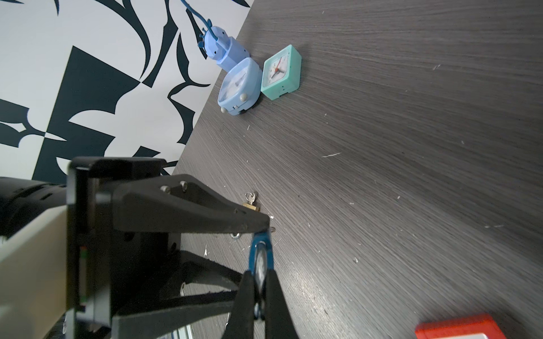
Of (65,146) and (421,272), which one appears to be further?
(65,146)

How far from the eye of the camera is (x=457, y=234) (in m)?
0.149

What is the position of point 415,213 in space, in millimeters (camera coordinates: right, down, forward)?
(139, 35, 169)

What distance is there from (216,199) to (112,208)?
2.29 inches

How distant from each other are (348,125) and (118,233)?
9.46 inches

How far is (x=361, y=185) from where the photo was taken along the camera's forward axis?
0.205 m

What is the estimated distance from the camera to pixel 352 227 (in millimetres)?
202

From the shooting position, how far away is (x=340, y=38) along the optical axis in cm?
27.3

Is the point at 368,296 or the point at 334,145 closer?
the point at 368,296

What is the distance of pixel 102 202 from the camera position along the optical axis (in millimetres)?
94

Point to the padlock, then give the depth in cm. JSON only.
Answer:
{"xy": [260, 249], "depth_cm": 9.9}

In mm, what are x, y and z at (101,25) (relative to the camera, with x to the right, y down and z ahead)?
(-354, -310, 428)

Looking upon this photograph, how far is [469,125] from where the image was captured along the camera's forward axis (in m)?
0.159

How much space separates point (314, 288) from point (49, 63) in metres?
0.656

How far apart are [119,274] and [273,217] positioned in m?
0.202

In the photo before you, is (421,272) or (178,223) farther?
(421,272)

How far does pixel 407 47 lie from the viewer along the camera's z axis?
20.7 cm

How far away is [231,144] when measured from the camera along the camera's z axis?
405 millimetres
